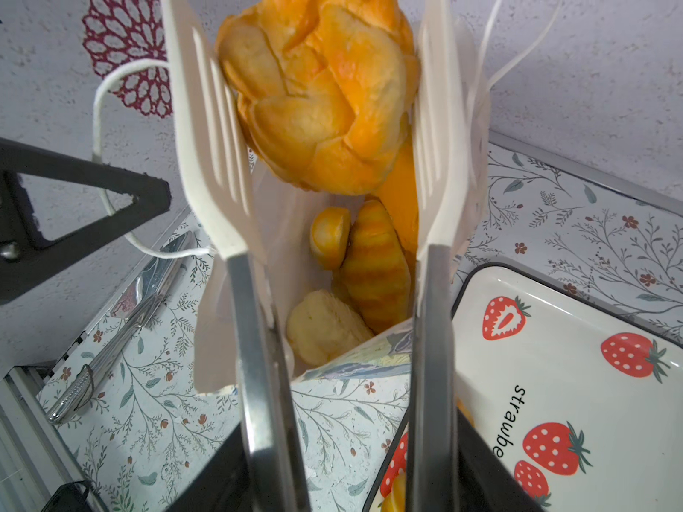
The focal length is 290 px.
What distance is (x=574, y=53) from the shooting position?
0.334m

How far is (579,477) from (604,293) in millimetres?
199

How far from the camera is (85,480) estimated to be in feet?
1.342

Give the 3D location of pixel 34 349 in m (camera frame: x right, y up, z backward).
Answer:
(-0.508, -0.144, -0.505)

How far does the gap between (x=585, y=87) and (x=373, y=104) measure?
1.431 ft

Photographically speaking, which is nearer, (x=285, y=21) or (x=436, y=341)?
(x=436, y=341)

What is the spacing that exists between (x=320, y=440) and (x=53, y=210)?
0.487 m

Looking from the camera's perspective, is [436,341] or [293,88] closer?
[436,341]

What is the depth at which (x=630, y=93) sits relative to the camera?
33.1cm

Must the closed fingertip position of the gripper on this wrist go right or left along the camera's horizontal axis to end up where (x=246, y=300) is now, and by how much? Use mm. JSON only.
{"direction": "left", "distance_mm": 27}

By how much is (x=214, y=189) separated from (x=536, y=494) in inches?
16.17

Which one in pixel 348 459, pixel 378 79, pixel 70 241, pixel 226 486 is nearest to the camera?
pixel 226 486

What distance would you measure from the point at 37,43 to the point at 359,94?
1.579ft

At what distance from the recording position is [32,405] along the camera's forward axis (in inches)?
18.22

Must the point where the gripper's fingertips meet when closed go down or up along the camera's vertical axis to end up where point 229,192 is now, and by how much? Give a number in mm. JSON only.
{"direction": "up", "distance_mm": 65}

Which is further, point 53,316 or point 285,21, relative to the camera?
point 53,316

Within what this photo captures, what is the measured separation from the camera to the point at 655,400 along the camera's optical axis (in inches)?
11.77

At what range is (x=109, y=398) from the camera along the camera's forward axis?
44.1 centimetres

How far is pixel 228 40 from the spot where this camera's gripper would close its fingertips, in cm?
12.4

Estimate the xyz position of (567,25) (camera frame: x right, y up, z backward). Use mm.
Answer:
(266, 254, -317)

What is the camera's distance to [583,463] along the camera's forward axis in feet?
0.972

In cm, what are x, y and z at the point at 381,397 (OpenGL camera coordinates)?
(5.2, -16.6, -36.2)

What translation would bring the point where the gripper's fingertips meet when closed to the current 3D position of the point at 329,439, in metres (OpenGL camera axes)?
(-0.017, -0.163, -0.264)

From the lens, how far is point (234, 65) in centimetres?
9.6

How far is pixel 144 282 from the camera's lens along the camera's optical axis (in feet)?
1.530

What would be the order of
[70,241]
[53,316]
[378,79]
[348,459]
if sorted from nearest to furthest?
[378,79] → [70,241] → [348,459] → [53,316]

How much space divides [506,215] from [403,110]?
383 millimetres
